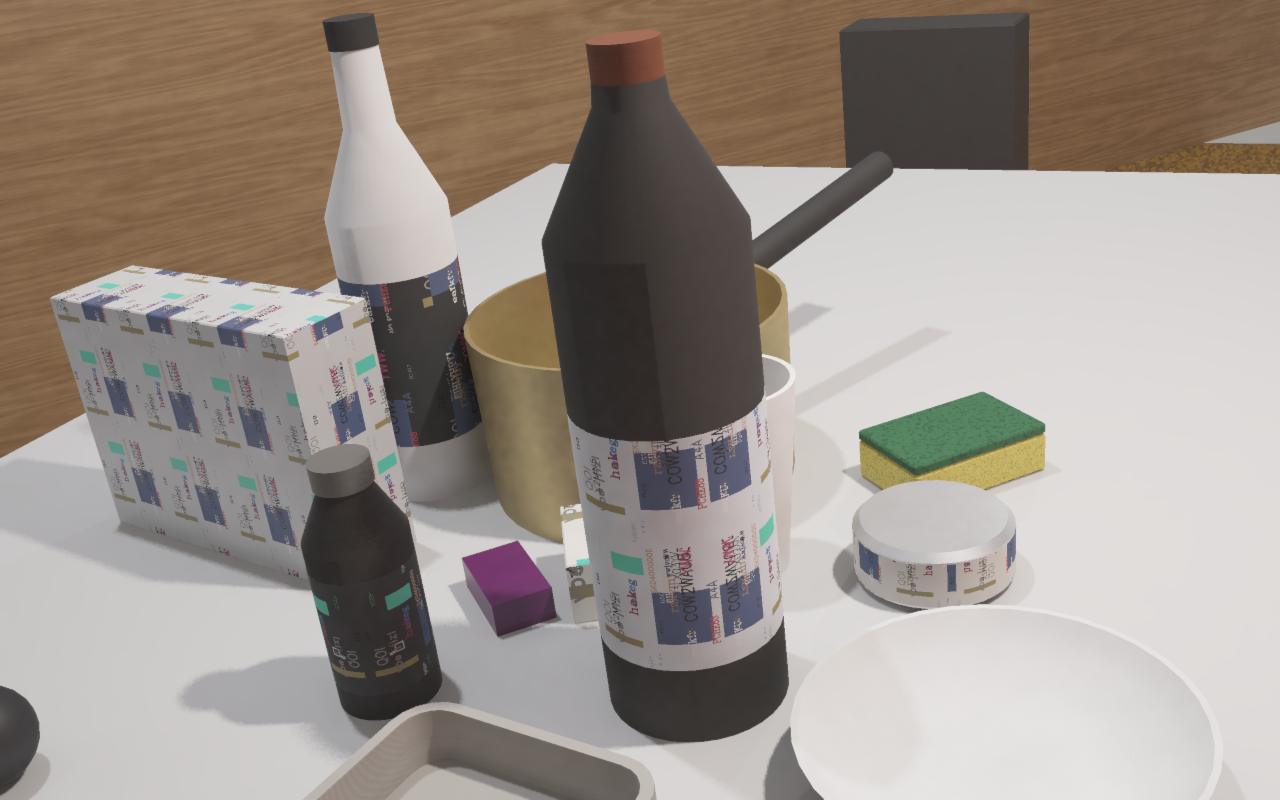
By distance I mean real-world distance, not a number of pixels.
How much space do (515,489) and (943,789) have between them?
0.335m

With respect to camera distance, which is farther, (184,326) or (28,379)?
(28,379)

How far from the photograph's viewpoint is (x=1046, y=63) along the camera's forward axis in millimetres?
4250

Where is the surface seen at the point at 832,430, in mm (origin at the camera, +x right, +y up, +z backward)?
(129, -20, -882)

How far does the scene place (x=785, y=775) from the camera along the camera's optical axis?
1.898ft

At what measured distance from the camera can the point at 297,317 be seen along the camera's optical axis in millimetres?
724

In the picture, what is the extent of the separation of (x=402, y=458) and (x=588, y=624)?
20.5cm

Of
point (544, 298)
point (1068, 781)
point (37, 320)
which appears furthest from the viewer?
point (37, 320)

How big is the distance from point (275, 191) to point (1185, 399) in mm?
2789

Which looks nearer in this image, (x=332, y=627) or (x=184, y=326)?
(x=332, y=627)

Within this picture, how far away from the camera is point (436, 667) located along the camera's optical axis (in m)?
0.663

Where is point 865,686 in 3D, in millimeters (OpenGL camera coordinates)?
(103, -131, -601)

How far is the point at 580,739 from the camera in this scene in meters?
0.617

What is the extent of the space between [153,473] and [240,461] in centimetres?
9.6

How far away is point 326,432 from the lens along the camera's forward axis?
73.3cm

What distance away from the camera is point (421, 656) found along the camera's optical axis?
0.648m

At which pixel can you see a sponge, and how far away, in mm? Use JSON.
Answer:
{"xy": [955, 444], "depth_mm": 776}

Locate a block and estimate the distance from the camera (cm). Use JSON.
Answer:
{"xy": [509, 588], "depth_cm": 71.0}

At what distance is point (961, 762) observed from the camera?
56.7cm
